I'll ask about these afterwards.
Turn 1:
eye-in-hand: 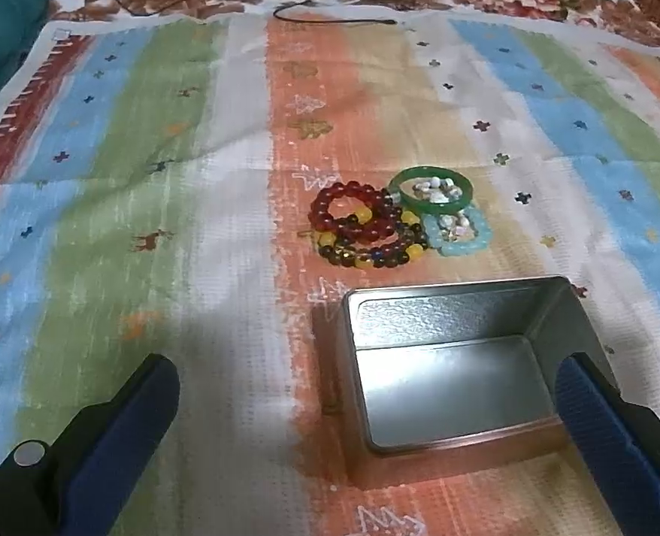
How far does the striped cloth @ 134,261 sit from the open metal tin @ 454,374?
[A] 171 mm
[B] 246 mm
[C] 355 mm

B

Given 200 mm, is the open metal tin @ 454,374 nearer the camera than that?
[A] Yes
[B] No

B

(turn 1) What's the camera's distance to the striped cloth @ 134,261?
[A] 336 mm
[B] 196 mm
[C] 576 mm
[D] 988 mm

A

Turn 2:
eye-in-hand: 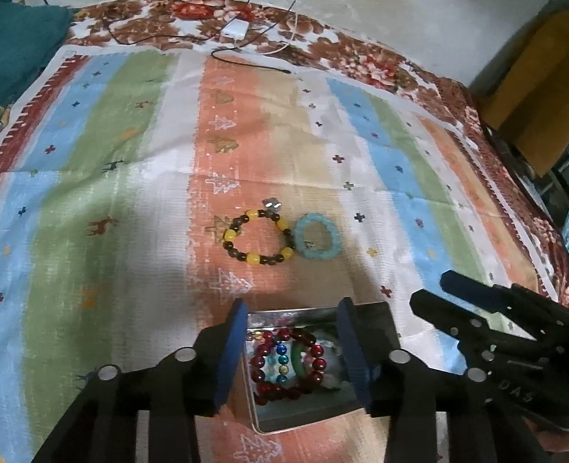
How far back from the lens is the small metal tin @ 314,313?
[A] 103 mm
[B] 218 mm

B

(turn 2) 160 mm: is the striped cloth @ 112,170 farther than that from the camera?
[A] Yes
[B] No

A

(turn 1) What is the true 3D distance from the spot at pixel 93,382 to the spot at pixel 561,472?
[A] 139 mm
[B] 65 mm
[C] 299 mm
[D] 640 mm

C

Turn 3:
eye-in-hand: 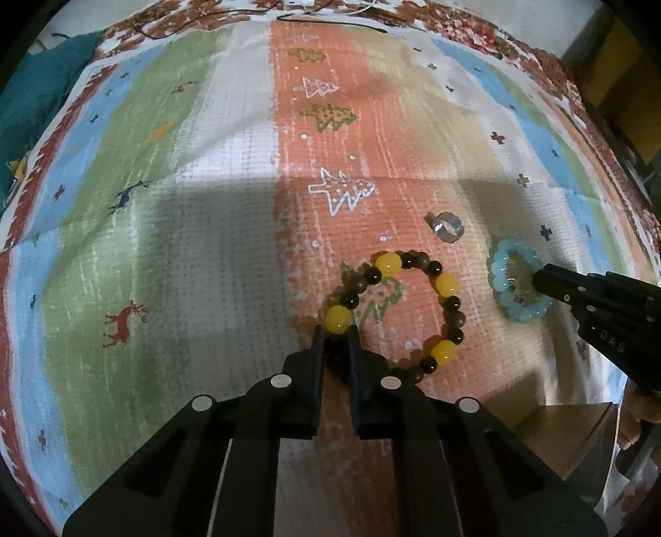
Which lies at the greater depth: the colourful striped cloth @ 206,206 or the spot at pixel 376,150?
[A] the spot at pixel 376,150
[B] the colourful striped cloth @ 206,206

A

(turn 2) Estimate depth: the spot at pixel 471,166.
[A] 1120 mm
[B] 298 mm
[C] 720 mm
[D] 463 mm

C

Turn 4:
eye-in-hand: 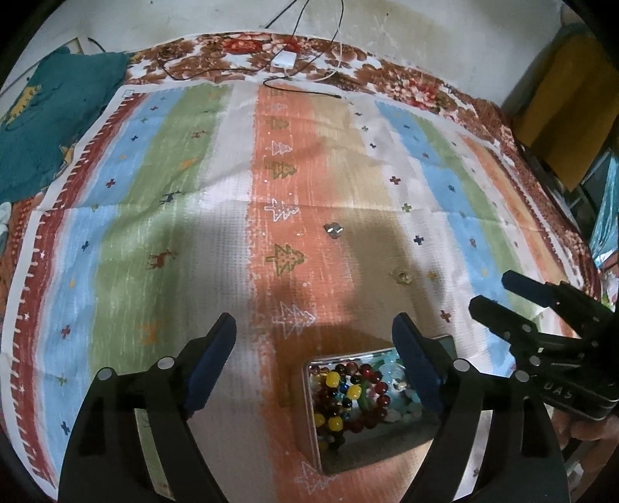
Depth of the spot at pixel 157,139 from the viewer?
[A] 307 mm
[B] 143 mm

A

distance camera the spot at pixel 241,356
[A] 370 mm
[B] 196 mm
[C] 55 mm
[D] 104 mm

B

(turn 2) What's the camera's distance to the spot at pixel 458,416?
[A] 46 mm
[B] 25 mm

A

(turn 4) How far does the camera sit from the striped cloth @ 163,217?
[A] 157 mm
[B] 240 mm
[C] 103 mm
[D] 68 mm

B

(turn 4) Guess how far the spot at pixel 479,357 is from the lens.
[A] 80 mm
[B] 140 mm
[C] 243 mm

C

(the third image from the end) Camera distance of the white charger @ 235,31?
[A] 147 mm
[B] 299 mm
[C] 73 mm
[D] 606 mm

D

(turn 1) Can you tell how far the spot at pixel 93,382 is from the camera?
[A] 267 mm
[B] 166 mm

A

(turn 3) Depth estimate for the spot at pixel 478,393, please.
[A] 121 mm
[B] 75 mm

A

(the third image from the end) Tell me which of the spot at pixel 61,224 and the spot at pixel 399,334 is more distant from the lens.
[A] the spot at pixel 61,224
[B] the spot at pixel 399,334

B

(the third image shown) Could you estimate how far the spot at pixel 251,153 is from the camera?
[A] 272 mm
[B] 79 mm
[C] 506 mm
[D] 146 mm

D

